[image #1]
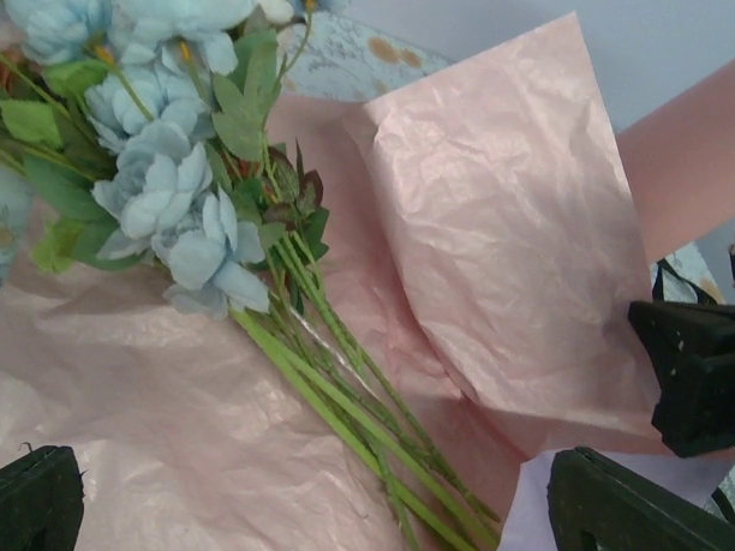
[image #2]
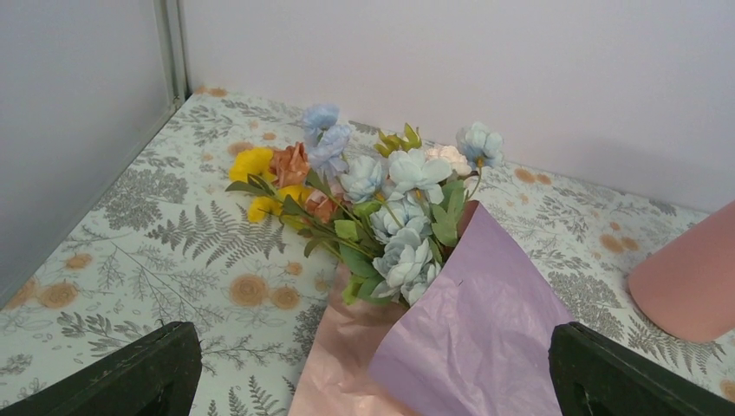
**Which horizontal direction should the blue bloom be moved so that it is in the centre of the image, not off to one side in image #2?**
left

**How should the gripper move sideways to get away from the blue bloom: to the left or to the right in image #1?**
right

